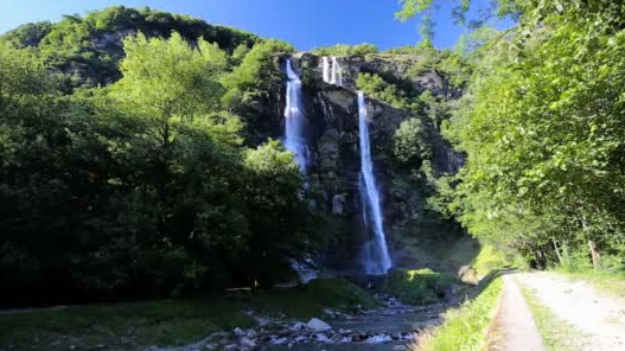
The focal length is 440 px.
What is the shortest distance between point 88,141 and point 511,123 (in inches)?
751

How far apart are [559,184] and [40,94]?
23825 mm

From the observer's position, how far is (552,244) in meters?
39.7

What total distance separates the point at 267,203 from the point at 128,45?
13474 millimetres

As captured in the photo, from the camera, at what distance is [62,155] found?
20.9 m

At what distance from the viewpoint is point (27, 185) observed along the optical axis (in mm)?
18456

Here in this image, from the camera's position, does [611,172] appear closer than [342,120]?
Yes

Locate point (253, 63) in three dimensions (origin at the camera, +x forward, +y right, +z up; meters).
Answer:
(65.87, -8.84, 16.72)

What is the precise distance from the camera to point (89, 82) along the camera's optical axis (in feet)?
225

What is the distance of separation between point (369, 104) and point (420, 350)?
62.2 meters

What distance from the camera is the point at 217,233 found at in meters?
22.3

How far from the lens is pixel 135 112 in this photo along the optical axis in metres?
26.1

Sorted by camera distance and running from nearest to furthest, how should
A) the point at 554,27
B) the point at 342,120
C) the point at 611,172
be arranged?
the point at 554,27 < the point at 611,172 < the point at 342,120

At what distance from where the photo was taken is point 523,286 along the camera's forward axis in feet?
64.4

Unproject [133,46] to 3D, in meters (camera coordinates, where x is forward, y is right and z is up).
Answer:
(28.42, -11.49, 8.26)

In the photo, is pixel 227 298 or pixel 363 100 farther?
pixel 363 100

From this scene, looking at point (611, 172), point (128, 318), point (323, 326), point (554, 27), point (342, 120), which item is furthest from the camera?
point (342, 120)

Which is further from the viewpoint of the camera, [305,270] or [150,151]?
[305,270]

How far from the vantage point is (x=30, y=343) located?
14230mm

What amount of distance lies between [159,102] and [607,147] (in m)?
24.9

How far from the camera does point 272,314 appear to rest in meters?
23.6

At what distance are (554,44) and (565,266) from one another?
23.1 metres

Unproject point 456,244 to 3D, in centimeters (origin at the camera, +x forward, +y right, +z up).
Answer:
(5809, 1900, -918)
